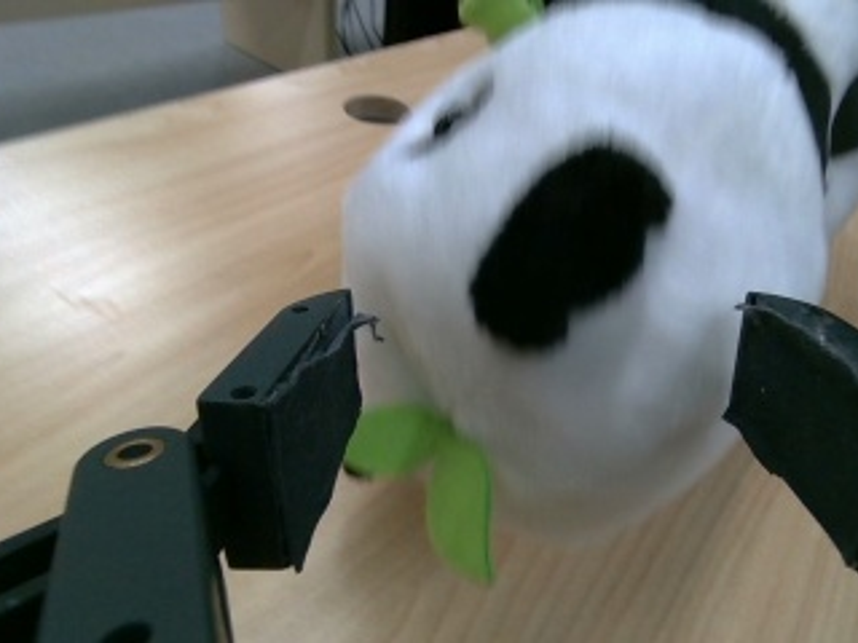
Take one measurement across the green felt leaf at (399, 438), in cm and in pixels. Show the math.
True size ≈ 1.7 cm
Edges: (399, 405), (399, 472)
Size in pixels = 472 − 405 = 67 px
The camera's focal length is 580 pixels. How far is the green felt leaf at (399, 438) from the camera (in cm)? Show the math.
Distance = focal length × true size ÷ size in pixels = 580 × 1.7 ÷ 67 = 14.7 cm
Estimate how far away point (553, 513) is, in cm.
14.9
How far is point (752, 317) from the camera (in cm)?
9.6
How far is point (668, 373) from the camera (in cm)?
13.2
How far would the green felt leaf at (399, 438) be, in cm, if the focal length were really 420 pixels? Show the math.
Distance = focal length × true size ÷ size in pixels = 420 × 1.7 ÷ 67 = 10.7 cm
